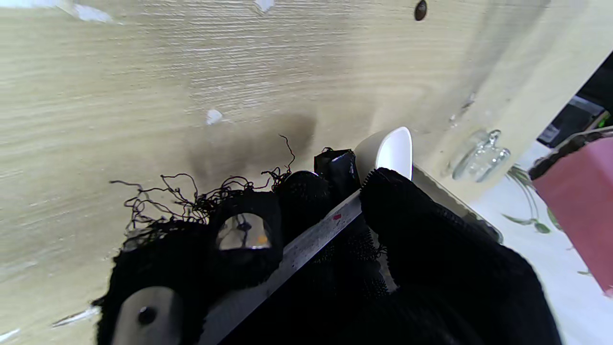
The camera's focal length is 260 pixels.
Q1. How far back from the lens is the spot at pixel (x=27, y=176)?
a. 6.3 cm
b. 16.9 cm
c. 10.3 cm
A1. c

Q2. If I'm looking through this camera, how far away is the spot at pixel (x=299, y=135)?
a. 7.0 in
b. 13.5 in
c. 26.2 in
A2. a

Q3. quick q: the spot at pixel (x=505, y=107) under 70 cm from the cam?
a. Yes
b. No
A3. a

